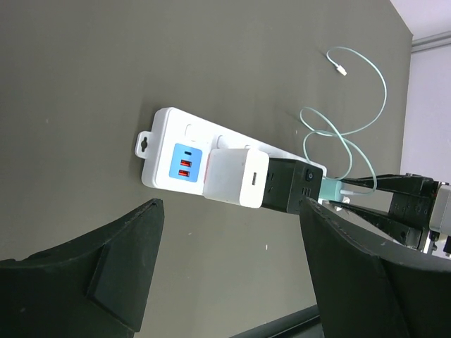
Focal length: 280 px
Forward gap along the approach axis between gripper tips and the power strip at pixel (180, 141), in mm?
112 millimetres.
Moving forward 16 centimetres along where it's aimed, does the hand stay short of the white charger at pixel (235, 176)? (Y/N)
N.
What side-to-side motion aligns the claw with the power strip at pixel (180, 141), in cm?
4.9 centimetres left.
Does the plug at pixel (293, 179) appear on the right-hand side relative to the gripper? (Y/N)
Y.
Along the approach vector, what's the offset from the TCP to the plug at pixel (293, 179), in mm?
100 millimetres.
